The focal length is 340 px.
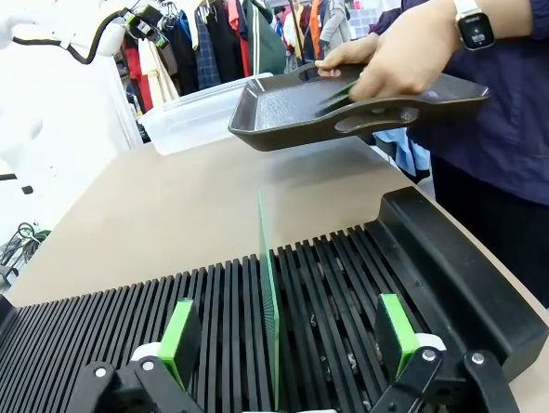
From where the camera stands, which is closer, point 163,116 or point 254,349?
point 254,349

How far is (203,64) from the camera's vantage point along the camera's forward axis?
5.674 ft

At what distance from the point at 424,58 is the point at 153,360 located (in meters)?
0.339

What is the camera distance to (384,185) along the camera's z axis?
0.372 m

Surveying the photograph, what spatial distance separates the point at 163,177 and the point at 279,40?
1.441 meters

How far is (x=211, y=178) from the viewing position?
536mm

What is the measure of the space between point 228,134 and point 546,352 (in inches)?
27.90

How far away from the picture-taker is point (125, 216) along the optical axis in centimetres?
48.5

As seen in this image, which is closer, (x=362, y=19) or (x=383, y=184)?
(x=383, y=184)

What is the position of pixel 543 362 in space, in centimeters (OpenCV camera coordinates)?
(16.0, 9.2, 13.6)

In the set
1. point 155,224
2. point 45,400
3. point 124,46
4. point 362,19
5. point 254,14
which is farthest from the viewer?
point 362,19

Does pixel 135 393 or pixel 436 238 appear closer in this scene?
pixel 135 393

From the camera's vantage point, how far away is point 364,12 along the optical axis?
26.210 ft

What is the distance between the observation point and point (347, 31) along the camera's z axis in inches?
115.39

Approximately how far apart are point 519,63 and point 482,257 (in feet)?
0.867

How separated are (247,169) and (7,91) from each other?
79.8 centimetres

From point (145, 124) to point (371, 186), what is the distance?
544 mm

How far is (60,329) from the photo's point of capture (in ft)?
0.817

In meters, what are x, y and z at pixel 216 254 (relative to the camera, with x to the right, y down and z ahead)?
(-0.057, 0.047, 0.326)

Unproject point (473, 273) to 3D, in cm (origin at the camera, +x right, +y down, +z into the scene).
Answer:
(11.8, 4.0, 17.2)

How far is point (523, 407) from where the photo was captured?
0.118 metres

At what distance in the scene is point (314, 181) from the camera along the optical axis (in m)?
0.425

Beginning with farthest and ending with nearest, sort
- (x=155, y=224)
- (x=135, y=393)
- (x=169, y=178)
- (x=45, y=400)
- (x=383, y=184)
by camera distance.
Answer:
(x=169, y=178)
(x=155, y=224)
(x=383, y=184)
(x=45, y=400)
(x=135, y=393)
